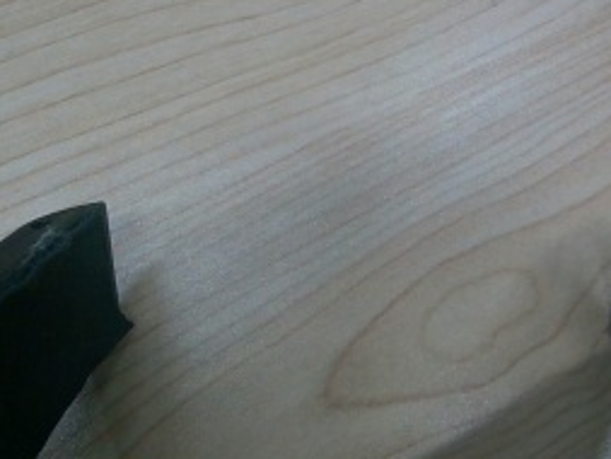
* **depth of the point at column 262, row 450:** 9.0cm
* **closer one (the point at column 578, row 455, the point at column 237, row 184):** The point at column 578, row 455
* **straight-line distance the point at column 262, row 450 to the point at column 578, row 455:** 5.3cm
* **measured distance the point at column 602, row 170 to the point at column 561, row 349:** 4.0cm
